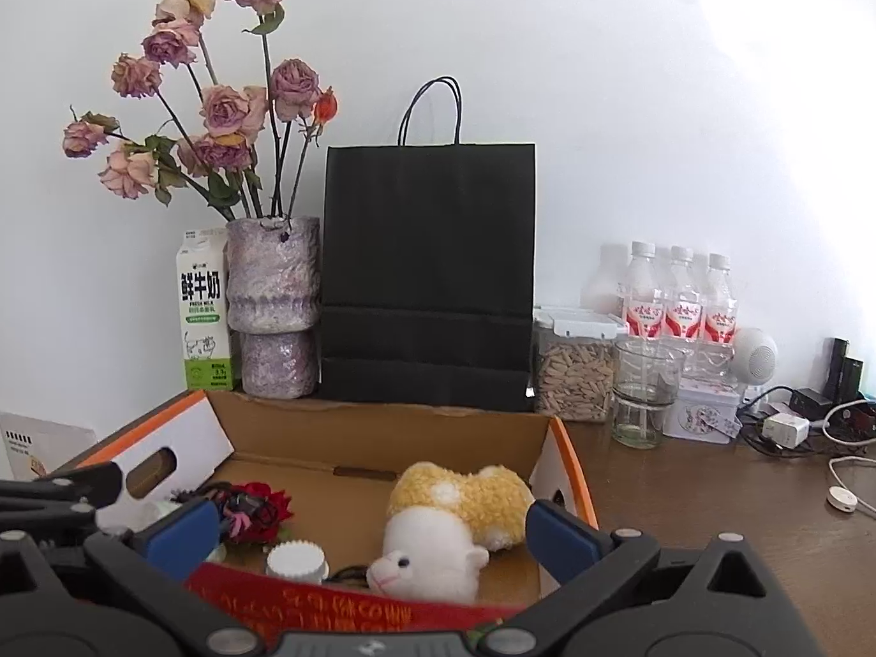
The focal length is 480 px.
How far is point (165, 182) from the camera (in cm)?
51.6
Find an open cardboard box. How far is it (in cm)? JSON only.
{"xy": [386, 434], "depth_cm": 41.4}
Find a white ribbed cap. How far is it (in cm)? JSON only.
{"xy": [298, 561], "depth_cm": 28.6}
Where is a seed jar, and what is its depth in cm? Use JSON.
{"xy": [574, 370], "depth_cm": 52.5}
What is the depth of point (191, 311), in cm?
63.1
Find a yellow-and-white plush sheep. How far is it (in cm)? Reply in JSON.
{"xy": [450, 536], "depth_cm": 26.2}
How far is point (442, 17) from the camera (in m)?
0.52
